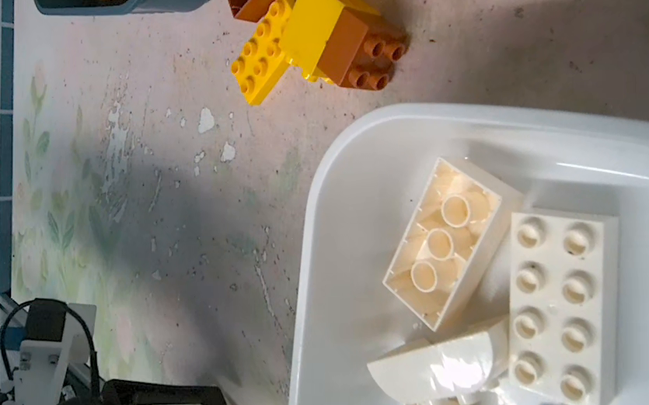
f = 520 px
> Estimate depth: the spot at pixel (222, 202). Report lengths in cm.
37.8 cm.
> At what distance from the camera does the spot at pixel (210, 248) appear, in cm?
39.3 cm from the camera.
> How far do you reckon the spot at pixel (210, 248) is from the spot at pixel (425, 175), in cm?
The distance is about 19.4 cm.
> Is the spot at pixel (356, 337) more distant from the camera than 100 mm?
Yep.
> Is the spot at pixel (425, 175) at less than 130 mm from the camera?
Nope.
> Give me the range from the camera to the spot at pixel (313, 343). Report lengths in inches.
9.7 in from the camera.
